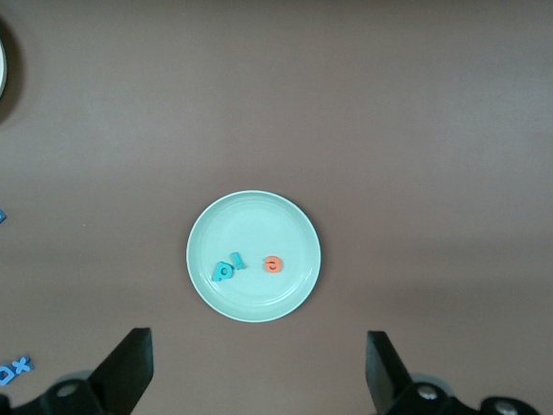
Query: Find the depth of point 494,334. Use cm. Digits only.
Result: 55.1
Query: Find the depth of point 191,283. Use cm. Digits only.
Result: 57.9
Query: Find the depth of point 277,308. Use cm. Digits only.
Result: 55.8
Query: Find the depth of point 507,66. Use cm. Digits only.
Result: 51.1
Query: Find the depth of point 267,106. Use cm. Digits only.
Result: 54.1
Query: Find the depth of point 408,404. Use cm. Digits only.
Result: 9.9
